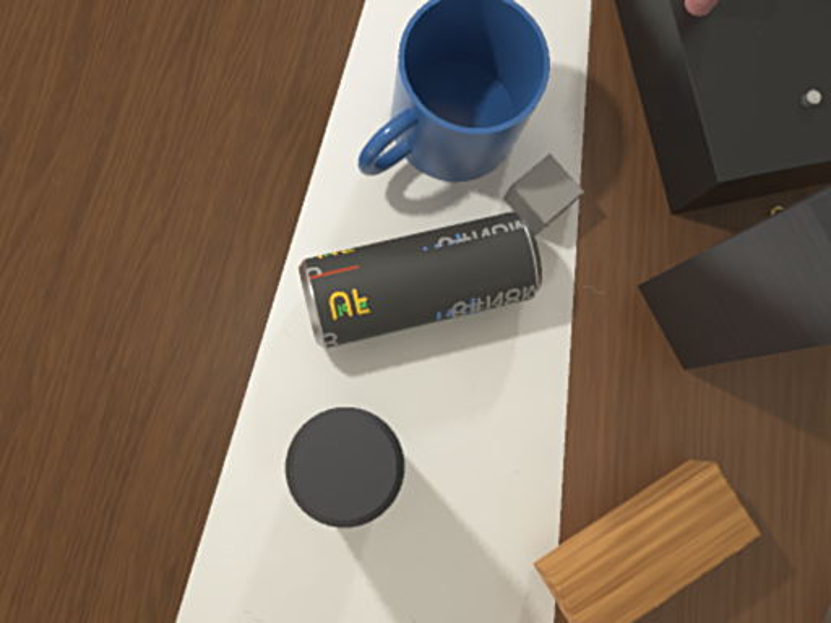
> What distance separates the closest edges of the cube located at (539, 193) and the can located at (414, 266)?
8 mm
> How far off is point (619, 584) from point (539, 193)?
226 mm
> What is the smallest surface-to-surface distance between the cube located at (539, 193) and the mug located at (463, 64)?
17 mm
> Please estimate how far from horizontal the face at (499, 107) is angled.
0°
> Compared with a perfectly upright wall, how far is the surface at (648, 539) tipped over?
90°
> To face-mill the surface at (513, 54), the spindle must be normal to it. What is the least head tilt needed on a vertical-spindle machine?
90°
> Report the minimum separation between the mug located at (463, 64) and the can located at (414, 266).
31 mm
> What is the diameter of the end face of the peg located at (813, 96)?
8 mm
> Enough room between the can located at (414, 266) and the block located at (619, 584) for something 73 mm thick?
yes
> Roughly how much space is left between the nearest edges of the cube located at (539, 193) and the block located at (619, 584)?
166 mm
